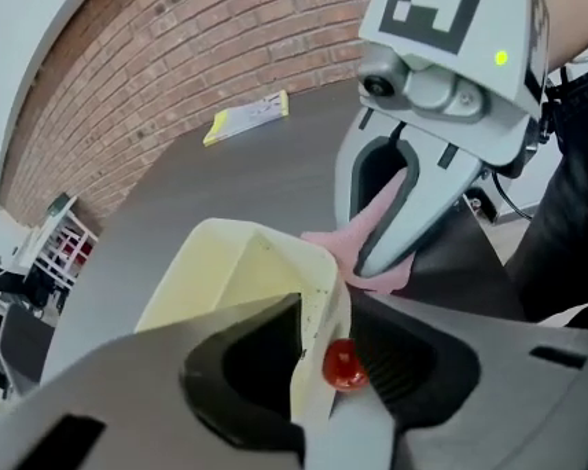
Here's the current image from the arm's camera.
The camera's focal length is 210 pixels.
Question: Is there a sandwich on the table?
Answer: No, there is no sandwich on the table.

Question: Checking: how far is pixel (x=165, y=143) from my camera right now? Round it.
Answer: 82 centimeters from the camera.

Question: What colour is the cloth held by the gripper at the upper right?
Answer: The cloth held by that gripper is pink.

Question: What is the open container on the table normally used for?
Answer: An open container of this kind is normally used for holding or storing items.

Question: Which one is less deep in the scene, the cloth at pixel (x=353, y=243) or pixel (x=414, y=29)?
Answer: Going with pixel (x=414, y=29).

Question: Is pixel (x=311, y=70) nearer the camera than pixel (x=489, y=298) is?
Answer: nope

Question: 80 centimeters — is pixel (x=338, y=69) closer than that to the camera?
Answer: yep

